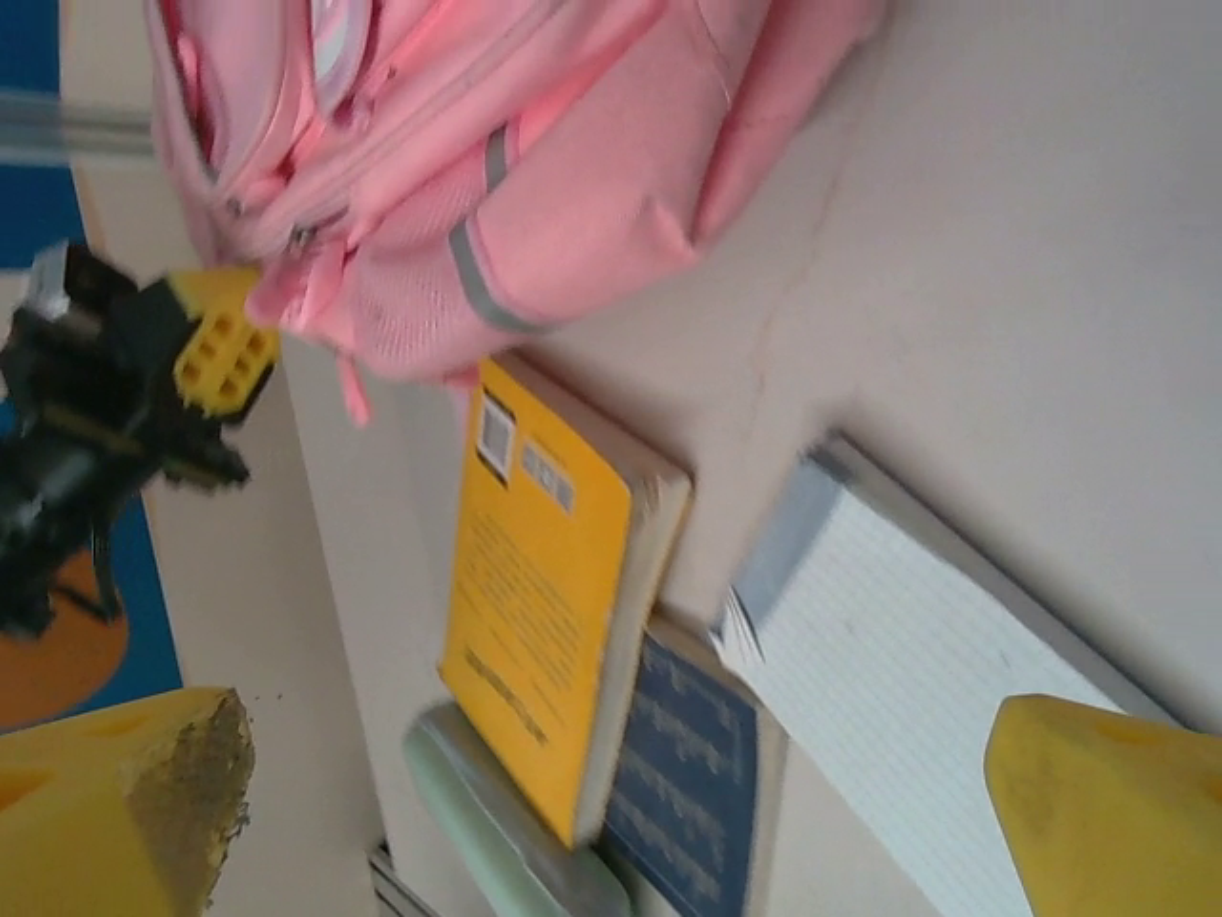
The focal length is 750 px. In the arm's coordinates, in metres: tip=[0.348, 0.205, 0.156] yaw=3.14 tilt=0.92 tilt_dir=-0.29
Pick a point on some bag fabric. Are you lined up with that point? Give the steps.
Bag fabric: pixel (447, 176)
Spot straight below the gripper: (1078, 513)
Offset right in the picture: about -0.162 m
Offset up in the picture: about 0.086 m
Picture right, in the arm's axes = (cos(yaw), sin(yaw)) = (cos(3.14), sin(3.14)) = (-1.000, 0.002)
Picture up, in the arm's axes = (-sin(yaw), cos(yaw)) = (-0.002, -1.000)
Move = offset right * picture right + offset up * picture up = -0.162 * (-1.000, 0.002) + 0.086 * (-0.002, -1.000) = (0.162, -0.086) m
Target = tip + move = (0.348, 0.205) + (0.162, -0.086) = (0.510, 0.119) m
Distance to move = sqrt(0.162^2 + (-0.086)^2) = 0.183 m
Lined up (within 0.02 m)? 0.183 >= 0.02, so no
